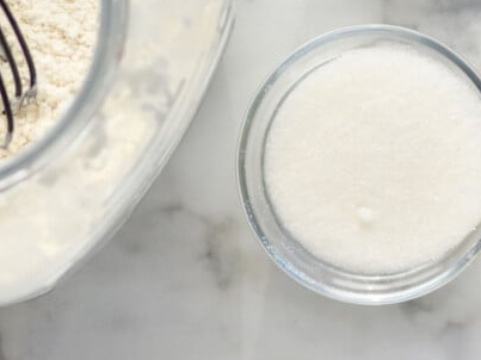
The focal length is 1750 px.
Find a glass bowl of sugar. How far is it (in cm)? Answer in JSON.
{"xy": [374, 165], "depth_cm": 59.0}
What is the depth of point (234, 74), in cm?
60.8
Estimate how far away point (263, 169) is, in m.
0.596
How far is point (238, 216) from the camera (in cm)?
61.0
